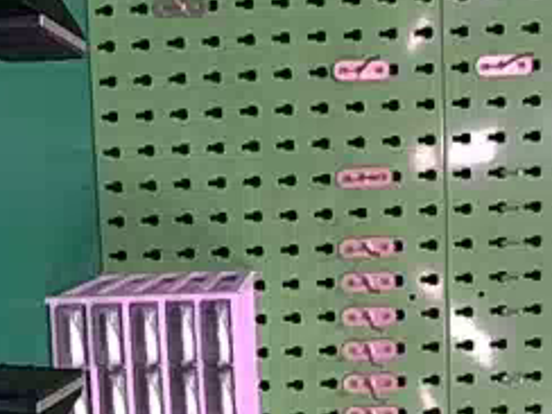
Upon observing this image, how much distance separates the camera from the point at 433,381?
713mm

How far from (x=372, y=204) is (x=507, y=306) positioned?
248mm

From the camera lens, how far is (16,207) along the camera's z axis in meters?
0.521

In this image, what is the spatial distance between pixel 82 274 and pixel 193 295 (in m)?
0.189

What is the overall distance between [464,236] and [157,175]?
0.447m

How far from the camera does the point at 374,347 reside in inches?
27.45

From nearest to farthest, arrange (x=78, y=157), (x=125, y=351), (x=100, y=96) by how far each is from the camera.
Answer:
(x=125, y=351) → (x=78, y=157) → (x=100, y=96)

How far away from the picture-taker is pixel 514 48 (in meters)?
0.661

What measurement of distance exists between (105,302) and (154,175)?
21.0 cm

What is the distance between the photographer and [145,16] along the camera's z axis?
2.287 feet

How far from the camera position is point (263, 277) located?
2.310ft

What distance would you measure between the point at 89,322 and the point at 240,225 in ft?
0.781

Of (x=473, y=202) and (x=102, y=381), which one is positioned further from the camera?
(x=473, y=202)

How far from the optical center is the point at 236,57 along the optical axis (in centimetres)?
69.1

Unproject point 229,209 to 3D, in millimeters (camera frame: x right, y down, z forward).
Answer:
(-65, 3, 703)

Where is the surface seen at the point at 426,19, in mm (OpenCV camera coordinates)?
(210, -261, 668)

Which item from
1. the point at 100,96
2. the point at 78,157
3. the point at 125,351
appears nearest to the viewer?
the point at 125,351

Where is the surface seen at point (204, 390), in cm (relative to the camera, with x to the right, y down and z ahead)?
(-8.1, 21.0, 56.2)

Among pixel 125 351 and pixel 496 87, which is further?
pixel 496 87

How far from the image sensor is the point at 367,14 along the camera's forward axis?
67.4 cm

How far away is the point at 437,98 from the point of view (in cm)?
67.2

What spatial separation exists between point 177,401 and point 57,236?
24.2 cm
